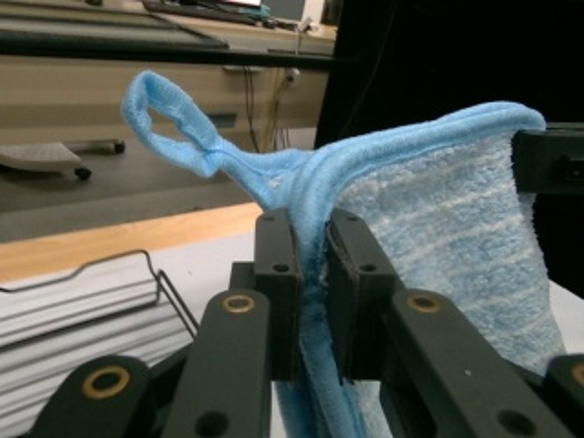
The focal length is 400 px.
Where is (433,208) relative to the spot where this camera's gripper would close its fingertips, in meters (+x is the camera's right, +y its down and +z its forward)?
(0.045, -0.010, 0.023)

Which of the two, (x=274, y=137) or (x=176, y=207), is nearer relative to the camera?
(x=176, y=207)

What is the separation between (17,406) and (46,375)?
0.095 ft

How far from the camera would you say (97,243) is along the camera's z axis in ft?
1.550

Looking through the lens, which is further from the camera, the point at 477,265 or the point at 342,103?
the point at 342,103

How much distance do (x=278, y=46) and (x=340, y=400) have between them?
5.502 feet

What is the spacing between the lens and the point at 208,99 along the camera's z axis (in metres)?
1.524

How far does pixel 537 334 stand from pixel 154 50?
3.629 feet

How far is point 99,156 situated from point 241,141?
76.9cm

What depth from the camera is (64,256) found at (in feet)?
1.444

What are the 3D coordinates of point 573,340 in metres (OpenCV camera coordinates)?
(0.325, 0.141, 0.480)

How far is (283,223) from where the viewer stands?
97mm

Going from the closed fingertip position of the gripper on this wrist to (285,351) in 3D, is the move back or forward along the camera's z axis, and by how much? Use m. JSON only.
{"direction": "back", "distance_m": 0.035}

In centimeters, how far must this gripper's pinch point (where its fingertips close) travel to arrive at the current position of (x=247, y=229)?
46.4

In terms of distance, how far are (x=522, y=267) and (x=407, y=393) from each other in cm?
9.2

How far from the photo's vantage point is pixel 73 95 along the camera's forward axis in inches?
48.88

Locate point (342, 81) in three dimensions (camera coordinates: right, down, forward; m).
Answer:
(0.187, -0.521, 1.508)

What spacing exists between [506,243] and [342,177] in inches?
2.66

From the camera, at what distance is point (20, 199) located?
1.470 metres

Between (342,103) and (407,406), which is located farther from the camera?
(342,103)

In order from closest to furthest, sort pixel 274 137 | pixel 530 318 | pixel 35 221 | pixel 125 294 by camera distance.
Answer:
pixel 530 318
pixel 125 294
pixel 35 221
pixel 274 137

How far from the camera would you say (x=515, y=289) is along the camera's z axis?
0.138m

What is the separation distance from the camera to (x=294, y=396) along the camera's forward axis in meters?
0.086

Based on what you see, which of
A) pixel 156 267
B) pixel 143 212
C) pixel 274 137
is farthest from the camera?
pixel 274 137

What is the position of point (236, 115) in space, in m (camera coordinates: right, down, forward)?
(-0.235, -0.431, 1.640)

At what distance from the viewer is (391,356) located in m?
0.074

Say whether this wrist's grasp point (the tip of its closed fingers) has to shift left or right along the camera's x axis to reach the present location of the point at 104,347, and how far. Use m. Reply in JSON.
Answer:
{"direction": "left", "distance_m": 0.166}
